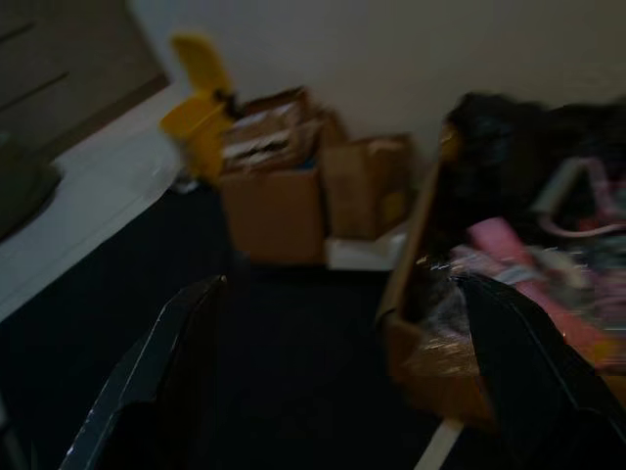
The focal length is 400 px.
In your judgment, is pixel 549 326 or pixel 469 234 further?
pixel 469 234

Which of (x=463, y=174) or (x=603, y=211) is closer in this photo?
(x=603, y=211)

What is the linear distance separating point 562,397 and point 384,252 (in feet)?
2.83

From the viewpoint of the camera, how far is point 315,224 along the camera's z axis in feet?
3.20

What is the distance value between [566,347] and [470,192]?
64.0cm

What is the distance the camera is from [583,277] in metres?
0.52

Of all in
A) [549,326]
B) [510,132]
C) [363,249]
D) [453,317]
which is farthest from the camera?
[363,249]

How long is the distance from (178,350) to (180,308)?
0.01 metres

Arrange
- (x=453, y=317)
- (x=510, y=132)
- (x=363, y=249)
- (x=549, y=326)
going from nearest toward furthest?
(x=549, y=326)
(x=453, y=317)
(x=510, y=132)
(x=363, y=249)

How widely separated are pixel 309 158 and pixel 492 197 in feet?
1.50

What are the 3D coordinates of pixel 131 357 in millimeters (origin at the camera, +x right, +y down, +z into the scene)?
(-33, 24, 74)

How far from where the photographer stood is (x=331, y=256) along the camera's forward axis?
1.00 m

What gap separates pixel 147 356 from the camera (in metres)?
0.07

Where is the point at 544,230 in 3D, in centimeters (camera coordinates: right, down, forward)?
(34.4, 0.2, 59.1)

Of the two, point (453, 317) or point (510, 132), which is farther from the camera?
point (510, 132)

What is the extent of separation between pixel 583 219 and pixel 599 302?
0.426 feet

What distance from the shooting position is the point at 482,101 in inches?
26.67

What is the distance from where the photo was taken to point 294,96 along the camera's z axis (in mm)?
1032

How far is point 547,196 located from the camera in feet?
1.97

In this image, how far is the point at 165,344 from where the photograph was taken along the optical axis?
0.248 ft

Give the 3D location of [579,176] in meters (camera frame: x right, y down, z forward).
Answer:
(0.401, -0.078, 0.599)

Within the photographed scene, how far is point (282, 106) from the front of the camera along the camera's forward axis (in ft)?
3.40

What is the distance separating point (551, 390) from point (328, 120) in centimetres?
101.0
